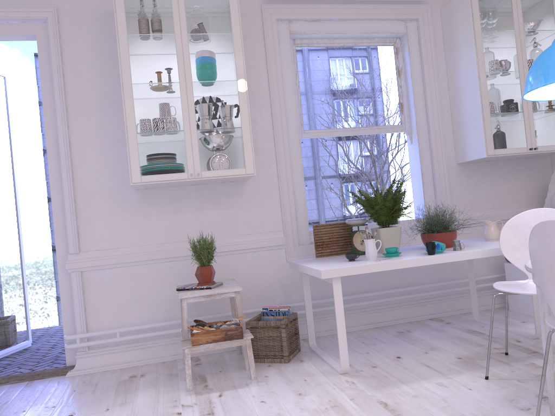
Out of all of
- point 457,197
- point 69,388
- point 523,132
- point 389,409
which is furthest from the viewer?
point 457,197

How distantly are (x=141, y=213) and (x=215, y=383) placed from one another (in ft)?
4.38

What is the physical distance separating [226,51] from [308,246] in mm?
1553

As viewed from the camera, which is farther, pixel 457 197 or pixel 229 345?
pixel 457 197

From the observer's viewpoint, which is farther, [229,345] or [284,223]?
[284,223]

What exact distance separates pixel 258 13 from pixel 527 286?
2.68 m

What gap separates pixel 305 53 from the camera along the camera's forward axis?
3.95m

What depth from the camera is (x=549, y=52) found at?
219 centimetres

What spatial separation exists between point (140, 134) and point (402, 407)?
7.24 feet

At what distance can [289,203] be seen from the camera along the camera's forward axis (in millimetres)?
3708

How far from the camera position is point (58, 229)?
3384mm

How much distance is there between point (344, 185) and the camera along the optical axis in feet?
24.2

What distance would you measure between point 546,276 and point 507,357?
1.30m

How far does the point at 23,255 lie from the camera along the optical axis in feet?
13.8

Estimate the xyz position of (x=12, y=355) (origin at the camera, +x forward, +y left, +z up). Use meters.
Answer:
(4.02, 2.22, -1.24)

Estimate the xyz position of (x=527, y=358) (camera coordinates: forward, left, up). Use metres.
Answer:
(2.73, -1.42, -0.86)

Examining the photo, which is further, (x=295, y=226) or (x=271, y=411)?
(x=295, y=226)

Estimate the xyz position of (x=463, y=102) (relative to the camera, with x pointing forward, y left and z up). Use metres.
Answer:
(3.89, -1.50, 0.86)

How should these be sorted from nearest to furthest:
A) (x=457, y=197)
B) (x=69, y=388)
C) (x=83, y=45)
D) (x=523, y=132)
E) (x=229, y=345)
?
(x=229, y=345)
(x=69, y=388)
(x=83, y=45)
(x=523, y=132)
(x=457, y=197)

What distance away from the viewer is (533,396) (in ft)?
7.30

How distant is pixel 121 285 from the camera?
3.42m

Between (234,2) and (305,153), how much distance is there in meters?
4.09

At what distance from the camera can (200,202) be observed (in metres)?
3.56
